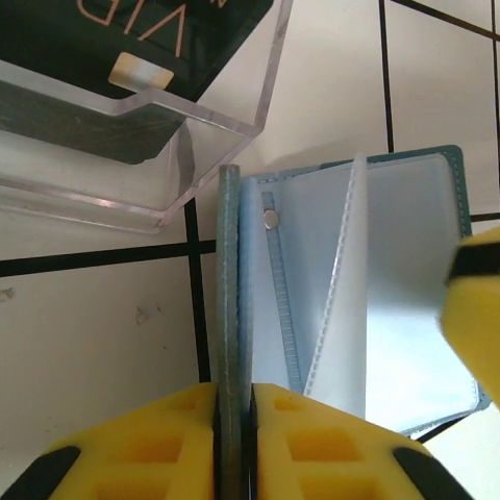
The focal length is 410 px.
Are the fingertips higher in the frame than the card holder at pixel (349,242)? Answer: No.
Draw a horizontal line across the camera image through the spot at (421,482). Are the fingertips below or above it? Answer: Above.
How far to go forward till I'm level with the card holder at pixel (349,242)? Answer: 5.2 cm.
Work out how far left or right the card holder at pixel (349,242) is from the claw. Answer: 3.7 cm right.
